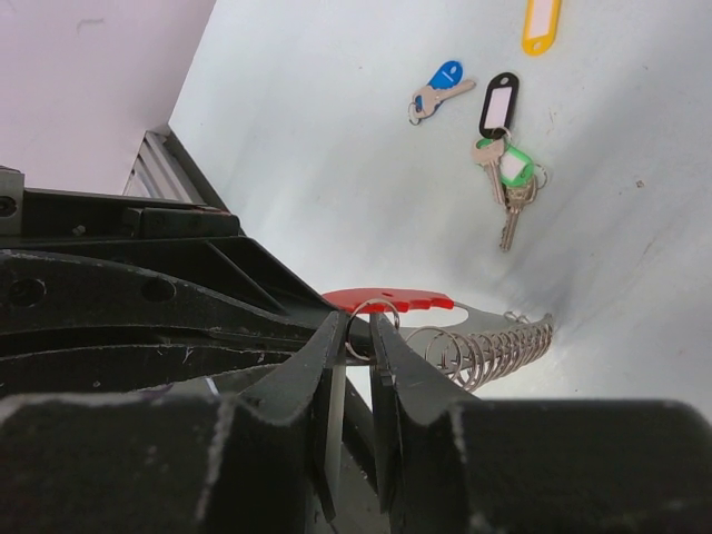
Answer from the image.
Robot self-check: advance 510 mm in gripper direction; still short of the yellow-tagged key @ (537, 33)?
Nope
Forward gap along the gripper's axis between gripper tips and the green-tagged key @ (515, 164)? Report lengths in mm. Just the number.
156
Where does the yellow-tagged key @ (537, 33) sit, left or right, with respect to the gripper?
right
